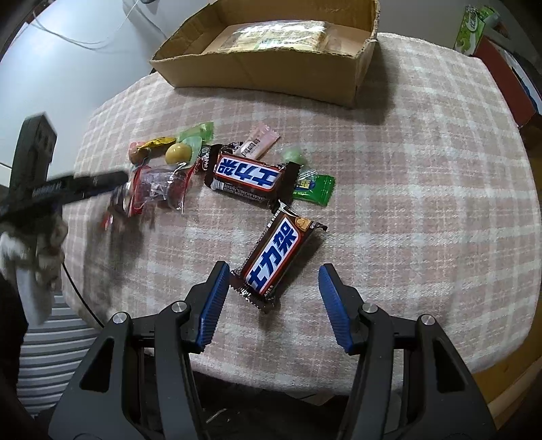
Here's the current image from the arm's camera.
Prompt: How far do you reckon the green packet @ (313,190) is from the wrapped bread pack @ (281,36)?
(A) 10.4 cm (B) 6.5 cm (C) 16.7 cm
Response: C

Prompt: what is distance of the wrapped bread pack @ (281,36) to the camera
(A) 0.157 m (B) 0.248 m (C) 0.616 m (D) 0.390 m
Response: A

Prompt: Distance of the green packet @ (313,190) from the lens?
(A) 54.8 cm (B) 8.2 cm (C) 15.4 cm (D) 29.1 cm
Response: C

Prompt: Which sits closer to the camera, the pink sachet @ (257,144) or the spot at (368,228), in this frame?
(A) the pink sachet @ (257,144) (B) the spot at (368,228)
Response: B

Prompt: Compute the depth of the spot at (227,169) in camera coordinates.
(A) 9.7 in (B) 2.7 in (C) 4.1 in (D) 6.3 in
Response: D

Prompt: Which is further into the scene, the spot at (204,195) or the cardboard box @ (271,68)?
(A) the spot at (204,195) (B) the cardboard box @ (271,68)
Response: A

